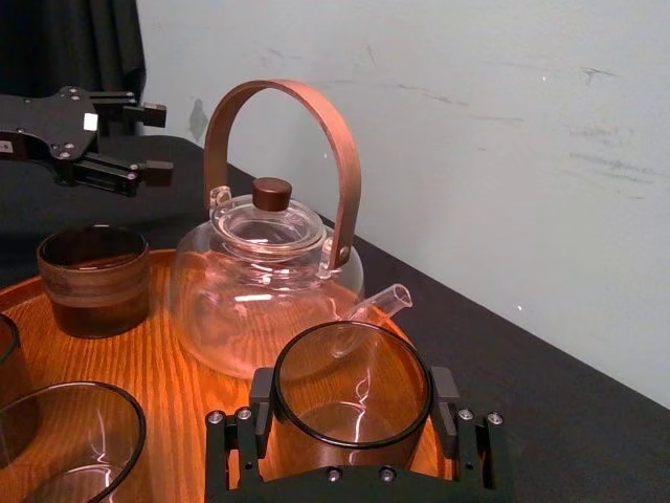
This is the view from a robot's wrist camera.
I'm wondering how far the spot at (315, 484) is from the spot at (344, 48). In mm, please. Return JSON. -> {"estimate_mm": 466}
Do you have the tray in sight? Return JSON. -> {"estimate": true}
